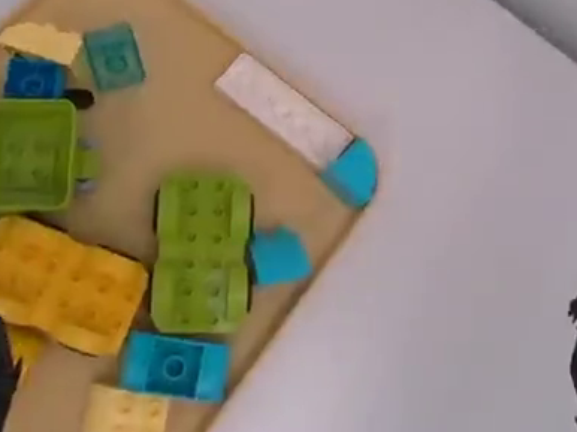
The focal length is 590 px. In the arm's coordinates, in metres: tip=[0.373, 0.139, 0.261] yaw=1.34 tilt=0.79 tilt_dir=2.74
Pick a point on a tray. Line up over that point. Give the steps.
Tray: at (160, 118)
Where the gripper would land: (222, 330)
Error right in the picture: about -0.044 m
Error up in the picture: about 0.135 m
Picture right, in the arm's axes = (cos(yaw), sin(yaw)) = (cos(1.34), sin(1.34)) = (0.229, 0.973)
Picture up, in the arm's axes = (-sin(yaw), cos(yaw)) = (-0.973, 0.229)
Move = error right * picture right + error up * picture up = -0.044 * (0.229, 0.973) + 0.135 * (-0.973, 0.229) = (-0.141, -0.012) m
Goal = tip + move = (0.373, 0.139) + (-0.141, -0.012) = (0.232, 0.127) m
Distance to move = sqrt((-0.141)^2 + (-0.012)^2) = 0.142 m
Already lined up (within 0.02 m)? 0.142 >= 0.02, so no
